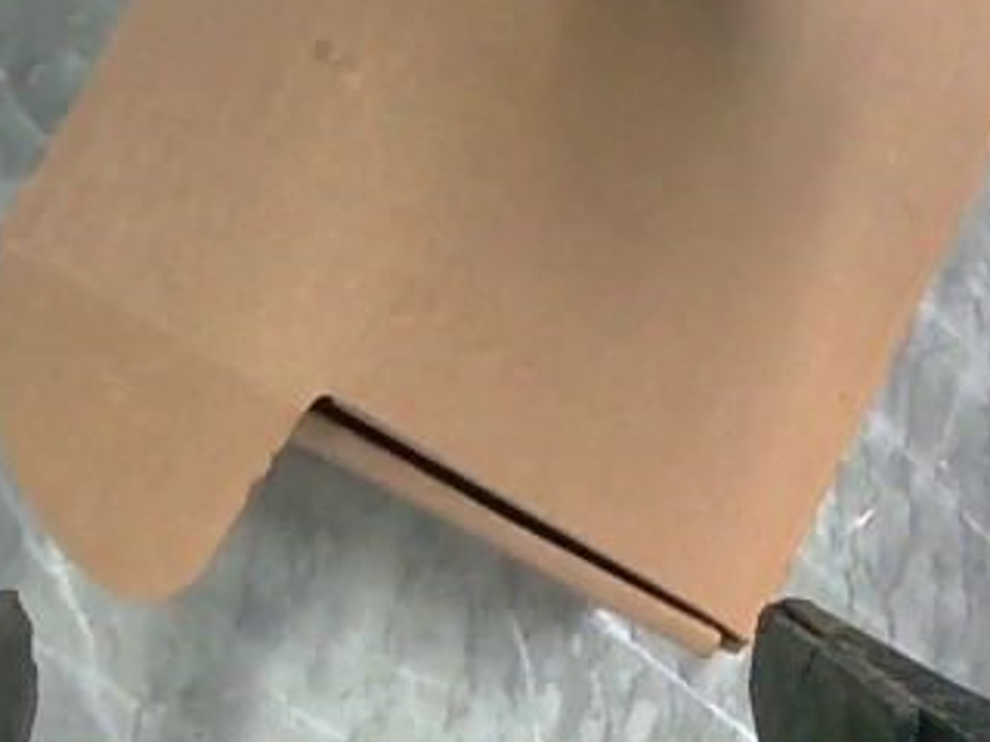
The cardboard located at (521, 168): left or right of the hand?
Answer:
right
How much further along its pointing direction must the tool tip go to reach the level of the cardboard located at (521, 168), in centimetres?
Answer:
6.9 cm
